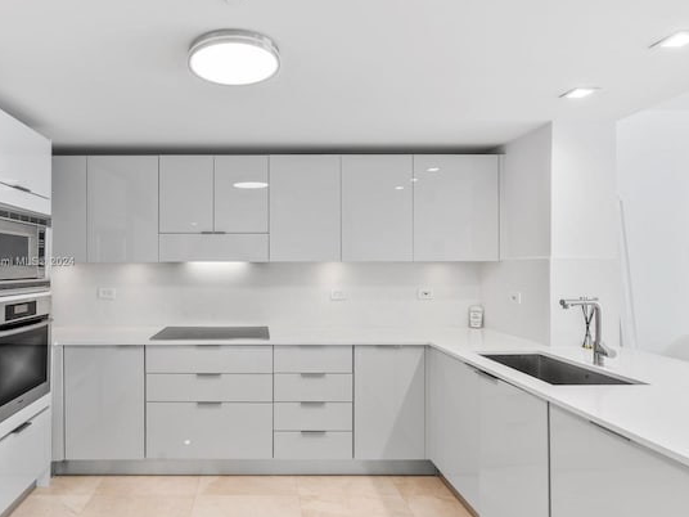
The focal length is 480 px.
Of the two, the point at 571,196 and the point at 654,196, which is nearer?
the point at 571,196

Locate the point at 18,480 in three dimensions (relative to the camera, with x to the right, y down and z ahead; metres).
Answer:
(-1.71, 1.16, 2.42)

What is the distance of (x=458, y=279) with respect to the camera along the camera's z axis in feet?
12.6

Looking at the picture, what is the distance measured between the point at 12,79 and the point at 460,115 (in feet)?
7.47

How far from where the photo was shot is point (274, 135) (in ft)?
10.3

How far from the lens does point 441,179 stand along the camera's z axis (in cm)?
348

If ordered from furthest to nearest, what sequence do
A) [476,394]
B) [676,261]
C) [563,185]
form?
[676,261]
[563,185]
[476,394]

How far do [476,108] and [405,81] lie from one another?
61cm

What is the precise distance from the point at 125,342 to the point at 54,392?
0.54 metres

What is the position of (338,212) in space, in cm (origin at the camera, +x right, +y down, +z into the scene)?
(-4, -32, 341)

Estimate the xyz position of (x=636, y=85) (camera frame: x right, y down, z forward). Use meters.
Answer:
(1.37, -0.81, 2.33)

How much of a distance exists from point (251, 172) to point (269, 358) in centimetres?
129

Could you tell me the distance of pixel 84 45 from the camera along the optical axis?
1805 mm

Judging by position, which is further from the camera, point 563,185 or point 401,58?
point 563,185

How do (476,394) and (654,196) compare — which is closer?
(476,394)

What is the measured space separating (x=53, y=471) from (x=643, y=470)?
3.25 m

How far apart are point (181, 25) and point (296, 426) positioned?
239cm

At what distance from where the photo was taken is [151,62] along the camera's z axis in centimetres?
197

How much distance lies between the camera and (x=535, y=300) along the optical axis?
307 centimetres

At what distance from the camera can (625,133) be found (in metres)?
3.60

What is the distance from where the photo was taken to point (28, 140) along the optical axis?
250 cm

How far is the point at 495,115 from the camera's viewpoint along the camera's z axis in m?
2.79

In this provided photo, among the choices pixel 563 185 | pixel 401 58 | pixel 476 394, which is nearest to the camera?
pixel 401 58
